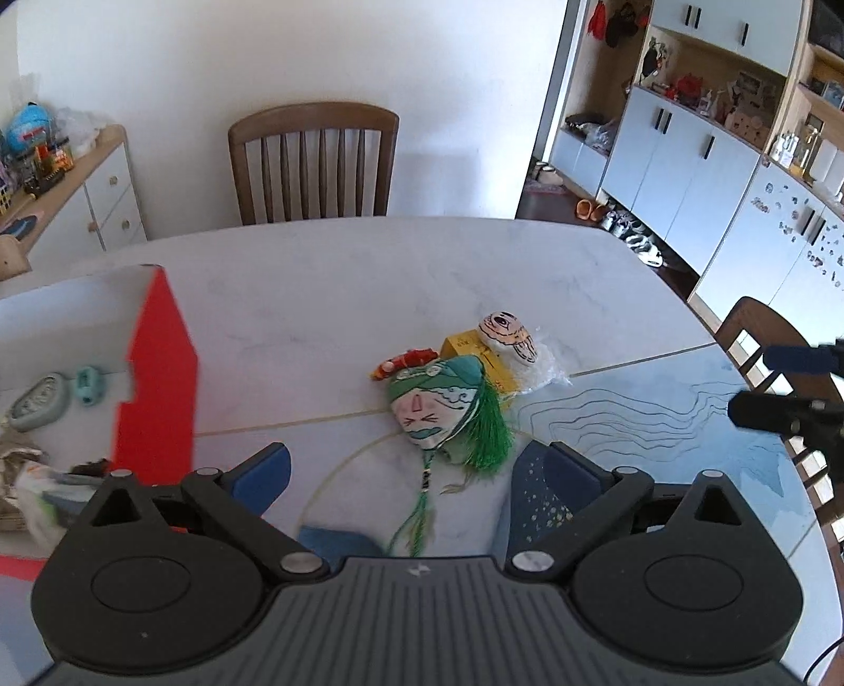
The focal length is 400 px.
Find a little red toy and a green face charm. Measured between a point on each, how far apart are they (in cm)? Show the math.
Little red toy: at (404, 361), depth ≈ 31.5 cm
Green face charm: at (438, 406), depth ≈ 27.1 cm
Gap across the image ≈ 3.9 cm
Depth gap = 31.5 − 27.1 = 4.4 cm
Distance = √(gap across the image² + depth gap²) = √(3.9² + 4.4²) = 5.9 cm
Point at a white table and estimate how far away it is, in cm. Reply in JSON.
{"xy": [343, 274], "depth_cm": 42.6}
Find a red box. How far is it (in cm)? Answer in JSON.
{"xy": [159, 369], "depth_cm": 22.0}
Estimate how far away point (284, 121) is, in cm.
84.9
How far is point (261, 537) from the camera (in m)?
0.066
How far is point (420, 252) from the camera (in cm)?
47.1
